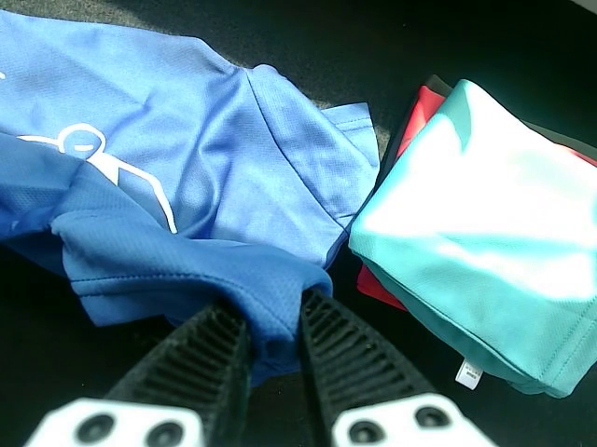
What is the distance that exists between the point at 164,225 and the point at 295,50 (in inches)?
6.14

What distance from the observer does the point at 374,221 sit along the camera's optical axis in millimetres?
245

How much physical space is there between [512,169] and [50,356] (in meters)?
0.302

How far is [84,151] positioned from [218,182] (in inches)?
3.25

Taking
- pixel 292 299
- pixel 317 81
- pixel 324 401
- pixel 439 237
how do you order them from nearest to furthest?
pixel 324 401, pixel 292 299, pixel 439 237, pixel 317 81

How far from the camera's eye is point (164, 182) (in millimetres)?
269

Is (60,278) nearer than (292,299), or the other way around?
(292,299)

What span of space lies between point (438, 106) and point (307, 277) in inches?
7.73

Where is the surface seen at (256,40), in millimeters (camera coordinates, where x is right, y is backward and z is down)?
(-37, -299, -130)

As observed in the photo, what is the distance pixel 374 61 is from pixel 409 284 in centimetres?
17.7

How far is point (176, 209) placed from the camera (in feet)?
0.879

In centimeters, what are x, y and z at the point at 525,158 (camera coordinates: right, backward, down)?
(13.5, -26.2, -4.0)

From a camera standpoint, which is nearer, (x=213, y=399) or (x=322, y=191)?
(x=213, y=399)

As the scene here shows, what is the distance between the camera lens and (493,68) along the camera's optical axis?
13.48 inches

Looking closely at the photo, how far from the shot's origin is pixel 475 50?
0.340m

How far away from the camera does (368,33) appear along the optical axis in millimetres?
320

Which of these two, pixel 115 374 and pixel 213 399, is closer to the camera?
pixel 213 399

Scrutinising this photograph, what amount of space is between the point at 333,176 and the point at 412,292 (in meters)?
0.101

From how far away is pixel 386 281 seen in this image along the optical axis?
0.248 meters

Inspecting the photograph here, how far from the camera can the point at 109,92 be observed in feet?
0.884

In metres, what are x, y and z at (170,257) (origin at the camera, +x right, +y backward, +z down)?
(-0.041, -0.125, 0.010)

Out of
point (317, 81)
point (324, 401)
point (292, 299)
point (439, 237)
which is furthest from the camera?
point (317, 81)

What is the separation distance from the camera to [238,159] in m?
0.283
